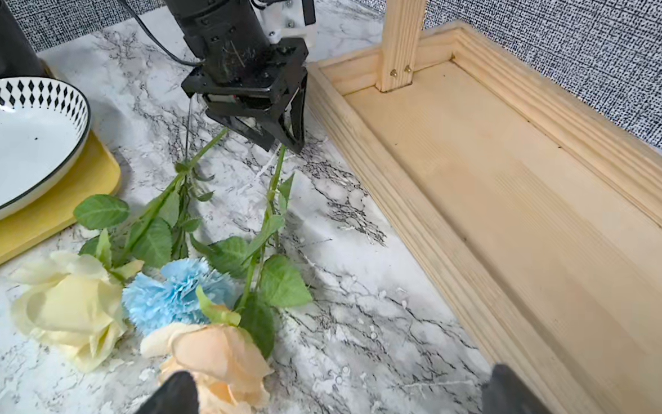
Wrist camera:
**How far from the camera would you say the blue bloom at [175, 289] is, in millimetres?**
Looks like 273 mm.

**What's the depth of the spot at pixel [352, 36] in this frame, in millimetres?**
Looks like 594 mm.

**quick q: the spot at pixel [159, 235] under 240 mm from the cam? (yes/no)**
No.

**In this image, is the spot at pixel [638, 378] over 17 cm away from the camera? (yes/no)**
Yes.

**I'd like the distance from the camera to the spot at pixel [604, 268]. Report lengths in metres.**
It's about 0.335 m away.

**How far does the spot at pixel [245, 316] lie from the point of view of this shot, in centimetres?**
It's about 30.3 cm away.

